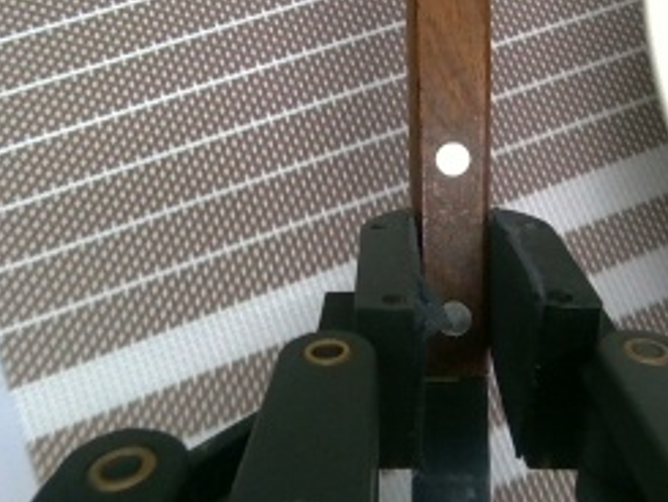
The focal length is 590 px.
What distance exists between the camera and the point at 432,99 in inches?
3.66

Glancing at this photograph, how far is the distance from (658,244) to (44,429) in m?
0.14

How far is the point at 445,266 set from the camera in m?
0.09

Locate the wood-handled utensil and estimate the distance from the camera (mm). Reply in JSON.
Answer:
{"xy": [451, 132], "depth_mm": 93}

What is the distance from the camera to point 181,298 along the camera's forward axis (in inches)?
5.21

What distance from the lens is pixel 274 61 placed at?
14.1 cm

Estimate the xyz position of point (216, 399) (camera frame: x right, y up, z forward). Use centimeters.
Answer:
(-2.4, -3.2, 12.8)

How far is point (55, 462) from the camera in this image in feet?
0.42

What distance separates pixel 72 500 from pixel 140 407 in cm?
7.6

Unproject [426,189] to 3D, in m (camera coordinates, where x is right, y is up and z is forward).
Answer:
(0.015, 0.010, 0.094)

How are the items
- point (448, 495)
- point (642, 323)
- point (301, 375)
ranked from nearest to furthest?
1. point (301, 375)
2. point (448, 495)
3. point (642, 323)

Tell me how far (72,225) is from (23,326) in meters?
0.02

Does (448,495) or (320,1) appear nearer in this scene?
(448,495)

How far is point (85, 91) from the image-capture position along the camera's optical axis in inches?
5.56

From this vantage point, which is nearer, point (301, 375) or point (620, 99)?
point (301, 375)

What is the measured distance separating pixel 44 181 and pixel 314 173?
0.06 m

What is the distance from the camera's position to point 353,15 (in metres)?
0.14

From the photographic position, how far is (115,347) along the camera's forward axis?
5.15 inches
